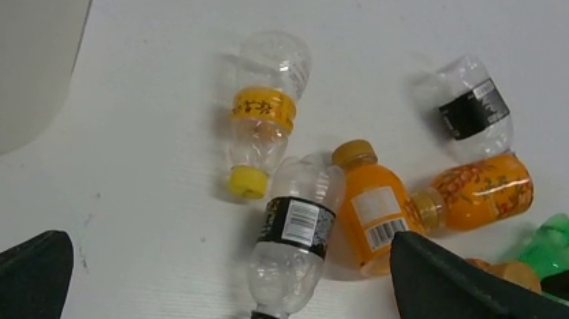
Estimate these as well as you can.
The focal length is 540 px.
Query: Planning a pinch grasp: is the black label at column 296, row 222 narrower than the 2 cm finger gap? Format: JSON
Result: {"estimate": false}
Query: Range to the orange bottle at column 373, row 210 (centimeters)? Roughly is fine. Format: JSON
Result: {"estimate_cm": 44}
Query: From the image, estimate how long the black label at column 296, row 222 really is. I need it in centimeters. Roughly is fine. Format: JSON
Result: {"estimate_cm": 5}
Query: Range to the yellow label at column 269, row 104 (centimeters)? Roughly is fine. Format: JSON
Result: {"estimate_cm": 44}
